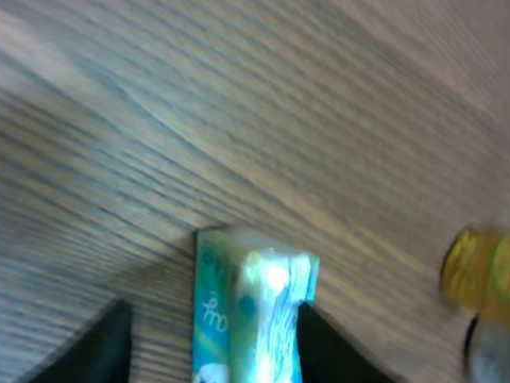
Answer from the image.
(1) If the bottle at pixel (504, 270) were nudged slightly to the right in the image, would the gap between it and the teal packet at pixel (255, 272) in the photo shrink?
A: no
B: yes
Solution: A: no
(2) In an unmirrored copy of the camera image, which side of the bottle at pixel (504, 270) would the teal packet at pixel (255, 272) appear on: right or left?
A: right
B: left
Solution: B: left
